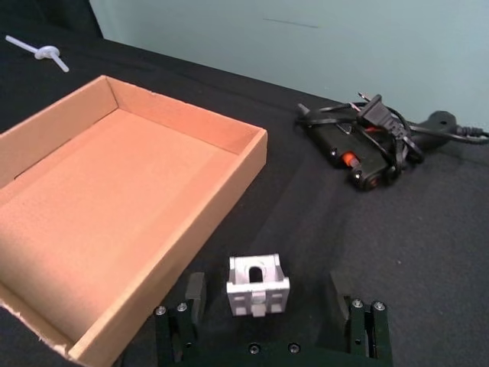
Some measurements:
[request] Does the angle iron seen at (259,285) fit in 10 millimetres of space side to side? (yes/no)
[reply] No
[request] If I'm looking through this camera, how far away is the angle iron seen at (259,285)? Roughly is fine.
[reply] 17 centimetres
